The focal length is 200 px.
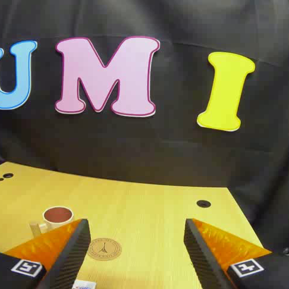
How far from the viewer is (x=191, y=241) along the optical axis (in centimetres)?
12.0

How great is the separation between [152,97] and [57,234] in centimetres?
56.8

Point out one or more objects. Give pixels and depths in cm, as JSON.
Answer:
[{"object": "coaster", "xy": [105, 248], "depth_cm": 38.5}]

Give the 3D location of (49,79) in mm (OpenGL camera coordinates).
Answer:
(-341, 266, -594)

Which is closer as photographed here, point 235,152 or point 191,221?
point 191,221

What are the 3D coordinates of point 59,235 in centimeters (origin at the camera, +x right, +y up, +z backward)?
(-5.8, -7.3, -11.1)

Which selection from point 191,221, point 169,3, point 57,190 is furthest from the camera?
point 57,190

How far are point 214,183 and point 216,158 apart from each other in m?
0.131

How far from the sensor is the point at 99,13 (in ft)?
1.598

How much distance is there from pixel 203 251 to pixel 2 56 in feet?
2.923

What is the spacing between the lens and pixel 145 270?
320 mm

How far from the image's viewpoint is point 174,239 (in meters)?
0.425

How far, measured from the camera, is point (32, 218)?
18.36 inches

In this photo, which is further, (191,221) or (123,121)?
(123,121)

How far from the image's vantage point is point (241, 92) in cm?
57.1

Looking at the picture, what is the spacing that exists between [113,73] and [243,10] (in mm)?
545

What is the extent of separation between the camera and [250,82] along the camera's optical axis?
553 millimetres

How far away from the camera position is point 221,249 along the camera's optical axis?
3.71 inches
